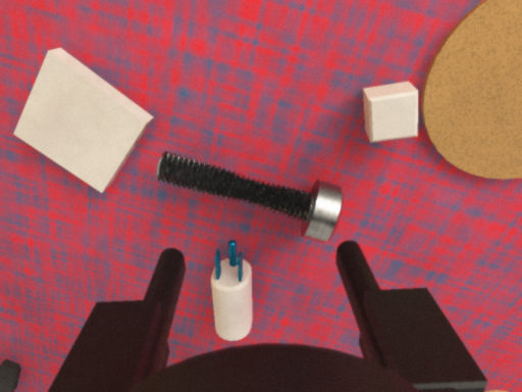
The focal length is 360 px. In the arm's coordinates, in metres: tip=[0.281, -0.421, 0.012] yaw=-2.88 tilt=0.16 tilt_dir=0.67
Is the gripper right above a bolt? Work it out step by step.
Bolt: at (284, 200)
Spot straight below the gripper: (272, 196)
Error right in the image ≈ 0.009 m
Error up in the image ≈ 0.009 m
Image right, in the arm's axes = (cos(yaw), sin(yaw)) = (cos(-2.88), sin(-2.88)) = (-0.966, -0.259)
Image up, in the arm's axes = (-sin(yaw), cos(yaw)) = (0.259, -0.966)
Move = error right × image right + error up × image up = 0.009 × (-0.966, -0.259) + 0.009 × (0.259, -0.966) = (-0.006, -0.011) m
Target = tip + move = (0.281, -0.421) + (-0.006, -0.011) = (0.275, -0.432) m
Length of the move = √((-0.006)² + (-0.011)²) = 0.013 m
Lined up (within 0.02 m)? 0.013 < 0.02, so yes
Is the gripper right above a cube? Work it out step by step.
Cube: at (390, 111)
Spot straight below the gripper: (272, 196)
Error right in the image ≈ 0.053 m
Error up in the image ≈ 0.054 m
Image right, in the arm's axes = (cos(yaw), sin(yaw)) = (cos(-2.88), sin(-2.88)) = (-0.966, -0.259)
Image up, in the arm's axes = (-sin(yaw), cos(yaw)) = (0.259, -0.966)
Move = error right × image right + error up × image up = 0.053 × (-0.966, -0.259) + 0.054 × (0.259, -0.966) = (-0.037, -0.066) m
Target = tip + move = (0.281, -0.421) + (-0.037, -0.066) = (0.244, -0.487) m
Length of the move = √((-0.037)² + (-0.066)²) = 0.076 m
Lined up (within 0.02 m)? 0.076 ≥ 0.02, so no
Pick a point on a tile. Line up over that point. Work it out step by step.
Tile: at (81, 120)
Spot straight below the gripper: (272, 196)
Error right in the image ≈ -0.094 m
Error up in the image ≈ 0.046 m
Image right, in the arm's axes = (cos(yaw), sin(yaw)) = (cos(-2.88), sin(-2.88)) = (-0.966, -0.259)
Image up, in the arm's axes = (-sin(yaw), cos(yaw)) = (0.259, -0.966)
Move = error right × image right + error up × image up = -0.094 × (-0.966, -0.259) + 0.046 × (0.259, -0.966) = (0.103, -0.020) m
Target = tip + move = (0.281, -0.421) + (0.103, -0.020) = (0.384, -0.441) m
Length of the move = √(0.103² + (-0.020)²) = 0.105 m
Already lined up (within 0.02 m)? 0.105 ≥ 0.02, so no
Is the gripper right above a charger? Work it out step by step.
Charger: at (231, 295)
Spot straight below the gripper: (272, 196)
Error right in the image ≈ -0.020 m
Error up in the image ≈ -0.047 m
Image right, in the arm's axes = (cos(yaw), sin(yaw)) = (cos(-2.88), sin(-2.88)) = (-0.966, -0.259)
Image up, in the arm's axes = (-sin(yaw), cos(yaw)) = (0.259, -0.966)
Move = error right × image right + error up × image up = -0.020 × (-0.966, -0.259) + (-0.047) × (0.259, -0.966) = (0.007, 0.051) m
Target = tip + move = (0.281, -0.421) + (0.007, 0.051) = (0.288, -0.370) m
Length of the move = √(0.007² + 0.051²) = 0.051 m
Lined up (within 0.02 m)? 0.051 ≥ 0.02, so no
